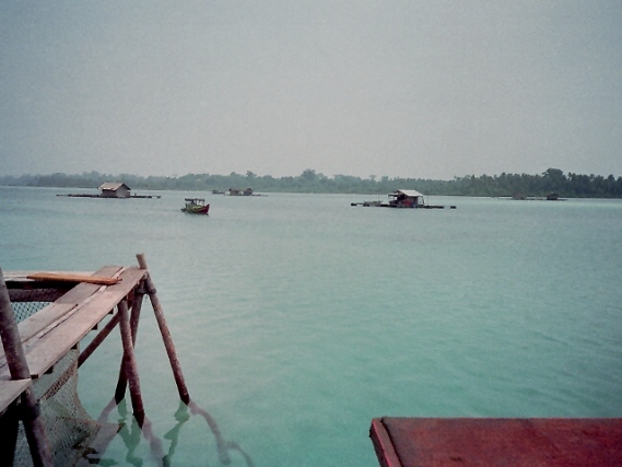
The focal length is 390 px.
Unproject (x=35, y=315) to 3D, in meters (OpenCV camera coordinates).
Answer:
(-3.66, 1.09, 5.02)

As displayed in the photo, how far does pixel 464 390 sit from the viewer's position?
9.70 meters

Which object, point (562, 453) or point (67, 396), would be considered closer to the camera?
point (562, 453)

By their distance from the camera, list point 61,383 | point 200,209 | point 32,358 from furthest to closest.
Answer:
point 200,209, point 61,383, point 32,358

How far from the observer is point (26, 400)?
3619 mm

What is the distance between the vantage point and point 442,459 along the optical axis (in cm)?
170

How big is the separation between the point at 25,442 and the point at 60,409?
0.58 metres

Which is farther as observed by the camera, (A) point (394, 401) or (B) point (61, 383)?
(A) point (394, 401)

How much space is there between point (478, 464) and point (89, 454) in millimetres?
7014

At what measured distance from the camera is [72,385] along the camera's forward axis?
587cm

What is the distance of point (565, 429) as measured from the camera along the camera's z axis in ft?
6.49

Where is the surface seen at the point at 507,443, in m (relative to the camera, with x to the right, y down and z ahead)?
(0.93, 0.99, 1.86)

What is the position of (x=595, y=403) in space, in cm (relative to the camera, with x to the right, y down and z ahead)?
(665, 397, 927)

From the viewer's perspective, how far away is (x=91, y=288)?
636cm

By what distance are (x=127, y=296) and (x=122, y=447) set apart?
8.80ft

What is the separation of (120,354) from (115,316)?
435 centimetres

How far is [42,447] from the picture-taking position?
3.85 metres

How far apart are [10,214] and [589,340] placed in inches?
2744

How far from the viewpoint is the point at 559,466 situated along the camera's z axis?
172 cm

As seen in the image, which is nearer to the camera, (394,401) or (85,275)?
(85,275)

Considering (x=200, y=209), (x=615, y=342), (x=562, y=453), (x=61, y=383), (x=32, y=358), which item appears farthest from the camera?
(x=200, y=209)

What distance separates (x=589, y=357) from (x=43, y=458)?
1365cm

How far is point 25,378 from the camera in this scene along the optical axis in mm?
3511
